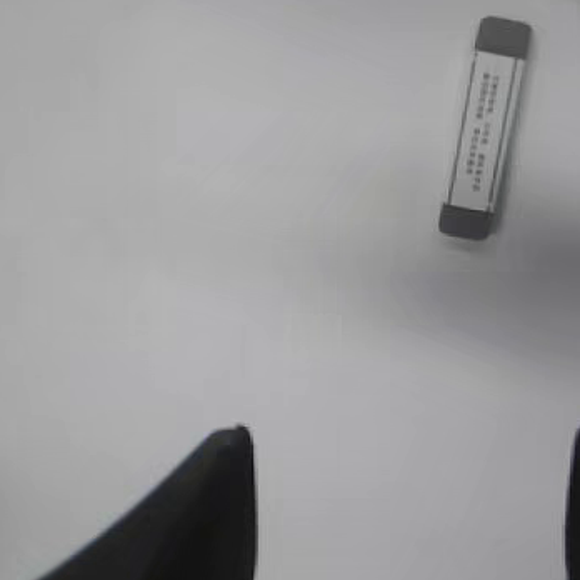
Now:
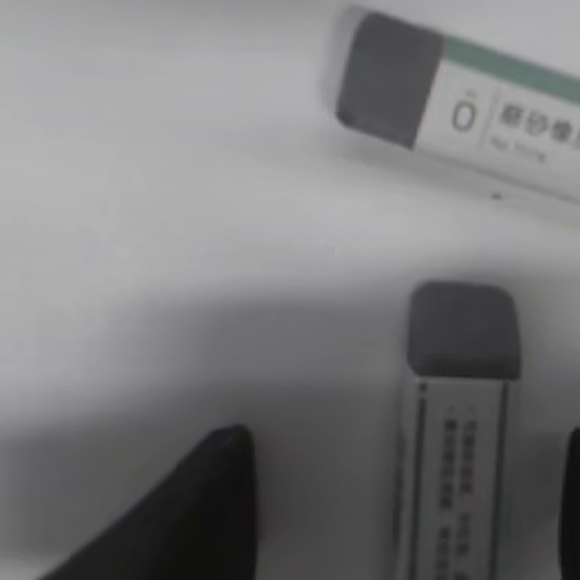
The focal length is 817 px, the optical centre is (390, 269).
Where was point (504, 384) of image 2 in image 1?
[515, 60]
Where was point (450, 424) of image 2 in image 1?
[486, 75]
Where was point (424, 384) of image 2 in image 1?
[477, 55]
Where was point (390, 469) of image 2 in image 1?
[458, 108]
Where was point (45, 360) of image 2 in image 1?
[313, 25]
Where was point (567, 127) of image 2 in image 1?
out of view
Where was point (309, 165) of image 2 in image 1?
out of view
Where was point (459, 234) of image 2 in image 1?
out of view
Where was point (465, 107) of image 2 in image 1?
out of view
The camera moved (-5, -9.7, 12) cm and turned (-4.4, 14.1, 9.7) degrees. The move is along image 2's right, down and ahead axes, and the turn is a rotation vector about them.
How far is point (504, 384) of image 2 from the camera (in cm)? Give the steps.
Match in image 1: (515, 60)
Lens distortion: small
Without the rotation = (515, 60) rotated by (4.4, -14.1, -9.7) degrees = (271, -9)
Parallax in y = -9 − 384 = -393 px
Pixels from centre = -9 − 269 = -278 px
Depth = (focal length × move down − pixels from centre × move ahead) / parallax = (817 × (-9.7) − (-278) × 12) / (-393) = (-7924.9 − (-3336)) / (-393) = -4588.9 / (-393) = 11.7 cm
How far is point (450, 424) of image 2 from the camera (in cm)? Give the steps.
Match in image 1: (486, 75)
Lens distortion: small
Without the rotation = (486, 75) rotated by (4.4, -14.1, -9.7) degrees = (244, 9)
Parallax in y = 9 − 424 = -415 px
Pixels from centre = 9 − 269 = -260 px
Depth = (focal length × move down − pixels from centre × move ahead) / parallax = (817 × (-9.7) − (-260) × 12) / (-415) = (-7924.9 − (-3120)) / (-415) = -4804.9 / (-415) = 11.6 cm
